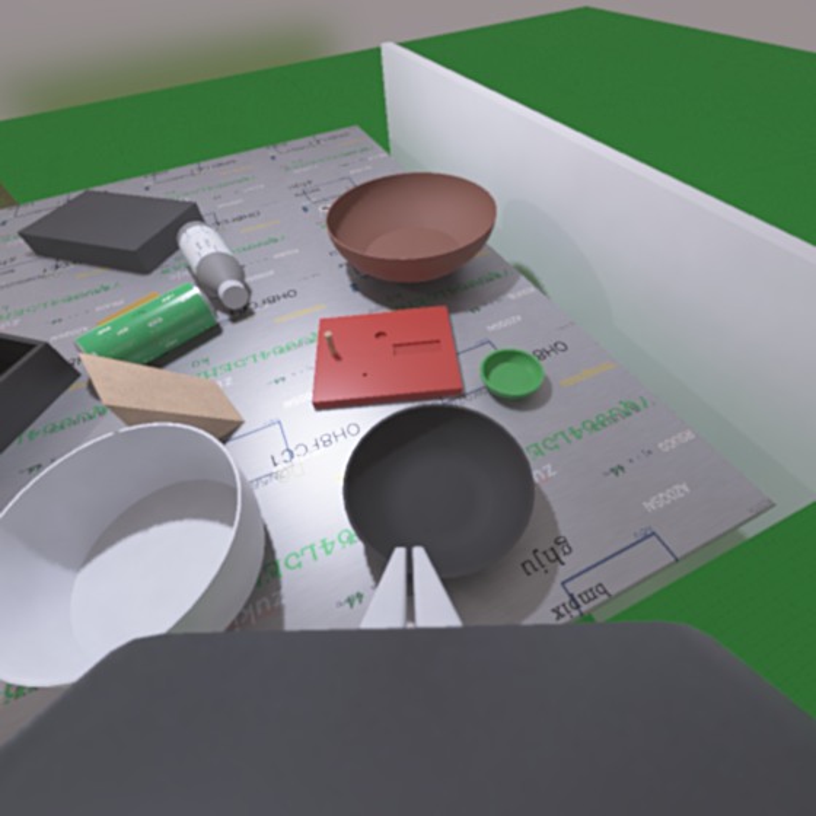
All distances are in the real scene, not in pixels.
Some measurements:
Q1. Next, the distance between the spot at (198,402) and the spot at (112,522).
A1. 4.7 inches.

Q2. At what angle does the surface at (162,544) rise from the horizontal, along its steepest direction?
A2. 0 deg.

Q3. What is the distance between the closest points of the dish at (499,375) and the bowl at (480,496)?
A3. 1.9 inches.

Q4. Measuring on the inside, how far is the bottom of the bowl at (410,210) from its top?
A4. 2.3 inches.

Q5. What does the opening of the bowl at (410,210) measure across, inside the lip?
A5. 8.2 inches.

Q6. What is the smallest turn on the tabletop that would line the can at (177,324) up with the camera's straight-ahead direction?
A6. 51 deg.

